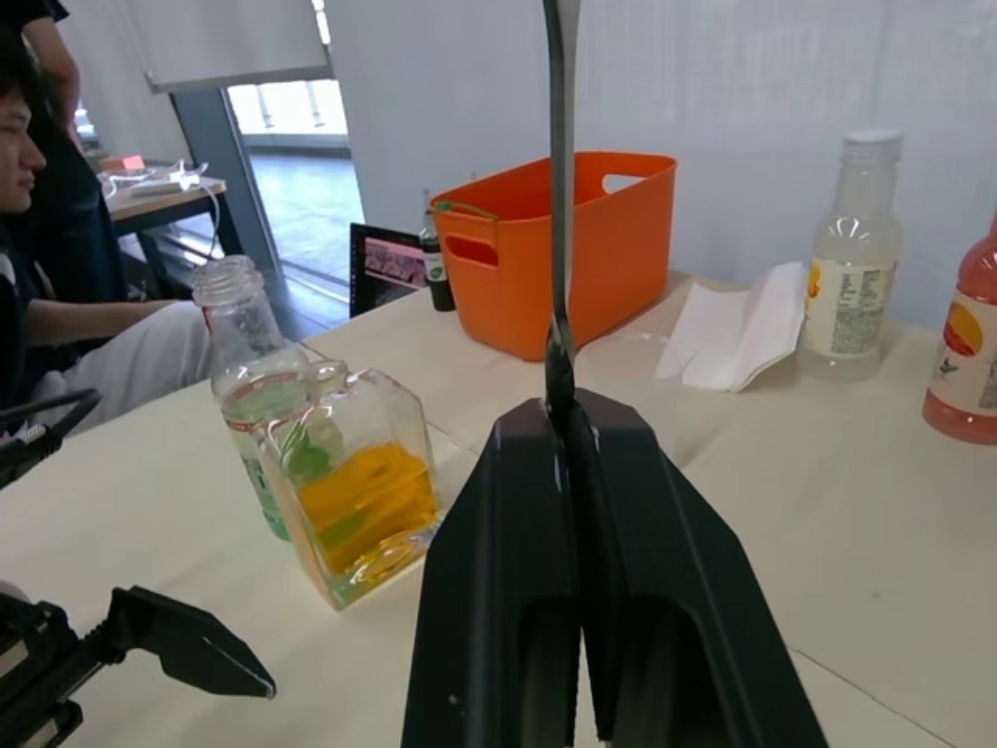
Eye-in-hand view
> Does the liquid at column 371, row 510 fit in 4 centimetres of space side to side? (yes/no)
No
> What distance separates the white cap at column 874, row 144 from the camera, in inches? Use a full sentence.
The distance between the lens and the white cap at column 874, row 144 is 16.9 inches.
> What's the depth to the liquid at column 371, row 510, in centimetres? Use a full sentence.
Looking through the camera, the liquid at column 371, row 510 is about 36.4 centimetres away.
